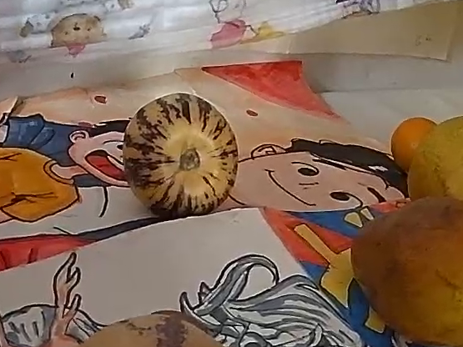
> Which of the striped melon-like fruit at column 178, row 166 or the large brownish-yellow pear-shaped fruit at column 438, row 272 could be slid right, as the camera sees it, without getting any closer to the other?
the large brownish-yellow pear-shaped fruit
> A lid slides in horizontally and hides the striped melon-like fruit at column 178, row 166 only after hiding the large brownish-yellow pear-shaped fruit at column 438, row 272. From which side of the image does it enter: left or right?
right
> If you read the image row by row starting at the bottom edge, which of the striped melon-like fruit at column 178, row 166 or the large brownish-yellow pear-shaped fruit at column 438, row 272 comes up first?
the large brownish-yellow pear-shaped fruit
> With y growing downward, would a filter keeping objects whose y is greater than the y of the large brownish-yellow pear-shaped fruit at column 438, row 272 keep the striped melon-like fruit at column 178, row 166?
no
